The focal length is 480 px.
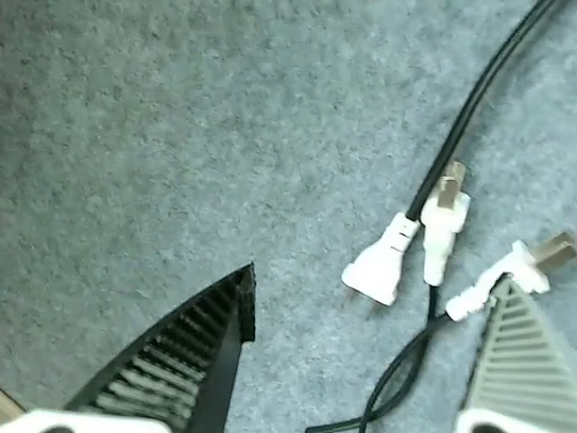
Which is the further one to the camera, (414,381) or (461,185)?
(414,381)

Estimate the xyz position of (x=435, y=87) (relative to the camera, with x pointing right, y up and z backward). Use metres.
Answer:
(0.054, 0.048, -0.178)

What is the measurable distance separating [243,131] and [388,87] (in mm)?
64

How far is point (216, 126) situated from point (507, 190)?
12.2 cm

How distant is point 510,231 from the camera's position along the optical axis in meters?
0.19

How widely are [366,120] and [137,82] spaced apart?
0.341 ft

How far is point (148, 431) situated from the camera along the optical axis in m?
0.07

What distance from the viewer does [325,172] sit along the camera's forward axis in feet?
0.67

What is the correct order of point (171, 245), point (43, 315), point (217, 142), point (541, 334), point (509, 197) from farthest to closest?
point (43, 315) → point (171, 245) → point (217, 142) → point (509, 197) → point (541, 334)

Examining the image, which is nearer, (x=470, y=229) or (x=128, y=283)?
(x=470, y=229)

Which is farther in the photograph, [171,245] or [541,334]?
[171,245]

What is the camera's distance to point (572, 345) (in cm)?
20.1

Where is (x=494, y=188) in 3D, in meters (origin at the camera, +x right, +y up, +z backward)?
(0.079, 0.011, -0.187)

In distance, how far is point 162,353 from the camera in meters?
0.10

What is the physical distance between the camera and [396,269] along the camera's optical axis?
0.658 feet

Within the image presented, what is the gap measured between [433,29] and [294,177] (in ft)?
0.26

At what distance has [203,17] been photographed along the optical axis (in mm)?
196

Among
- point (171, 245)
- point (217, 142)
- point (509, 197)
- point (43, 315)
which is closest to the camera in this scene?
point (509, 197)

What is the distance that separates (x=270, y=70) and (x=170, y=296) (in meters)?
0.13

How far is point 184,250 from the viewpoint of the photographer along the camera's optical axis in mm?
241

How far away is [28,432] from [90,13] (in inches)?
7.49

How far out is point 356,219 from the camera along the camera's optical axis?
20.7cm

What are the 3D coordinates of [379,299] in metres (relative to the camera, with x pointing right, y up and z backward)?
(0.039, -0.035, -0.204)
